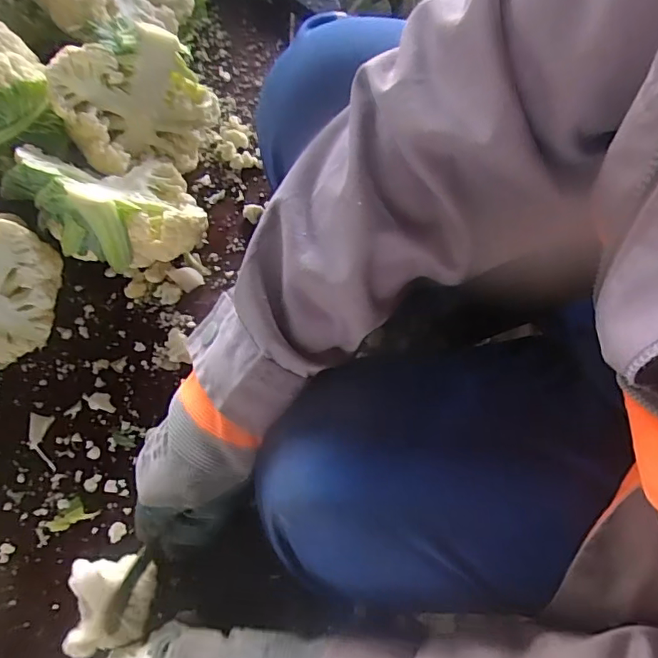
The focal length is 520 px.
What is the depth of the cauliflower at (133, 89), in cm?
42.2
